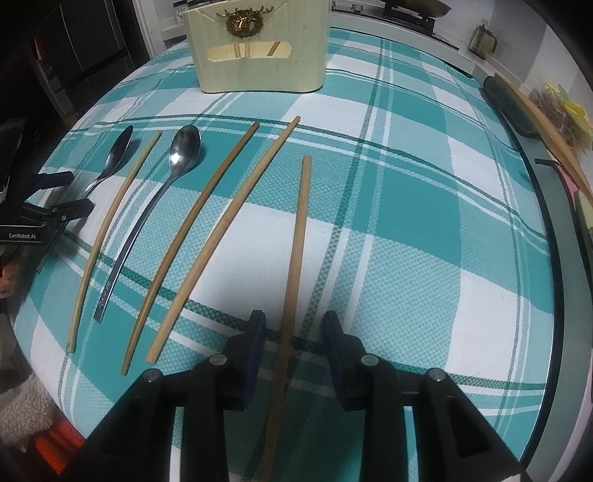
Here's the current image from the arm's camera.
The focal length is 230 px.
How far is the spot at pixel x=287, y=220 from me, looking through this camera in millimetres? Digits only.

152

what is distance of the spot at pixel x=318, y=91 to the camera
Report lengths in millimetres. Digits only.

219

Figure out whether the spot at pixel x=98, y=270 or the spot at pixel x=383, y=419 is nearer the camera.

spot at pixel x=383, y=419

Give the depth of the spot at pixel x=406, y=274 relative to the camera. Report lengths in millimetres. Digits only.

137

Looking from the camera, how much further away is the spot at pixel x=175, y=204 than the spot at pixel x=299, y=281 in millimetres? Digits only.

22

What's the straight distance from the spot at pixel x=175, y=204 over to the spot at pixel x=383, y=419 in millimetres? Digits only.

182

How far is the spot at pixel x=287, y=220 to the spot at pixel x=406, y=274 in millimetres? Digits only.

88

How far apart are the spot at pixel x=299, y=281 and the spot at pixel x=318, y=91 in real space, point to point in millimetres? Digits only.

229

